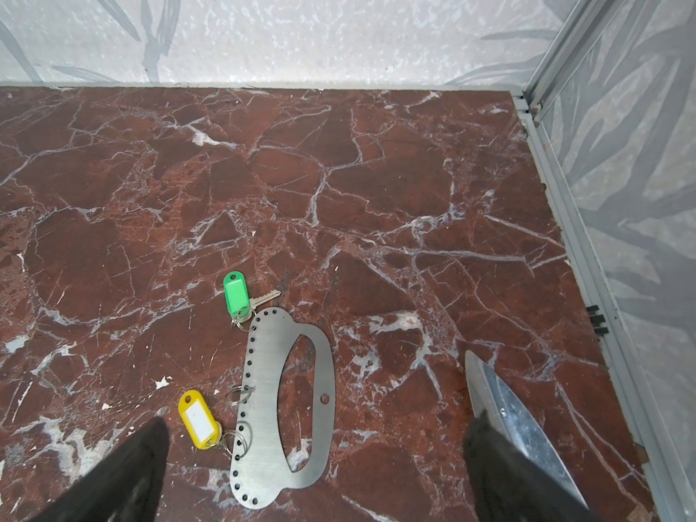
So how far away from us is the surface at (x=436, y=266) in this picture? about 326 millimetres
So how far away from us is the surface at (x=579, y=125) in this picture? about 436 millimetres
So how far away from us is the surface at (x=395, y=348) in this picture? about 285 millimetres
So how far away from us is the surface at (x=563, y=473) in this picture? about 243 millimetres
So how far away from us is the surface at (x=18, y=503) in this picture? about 201 millimetres
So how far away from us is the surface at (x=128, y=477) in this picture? about 66 millimetres
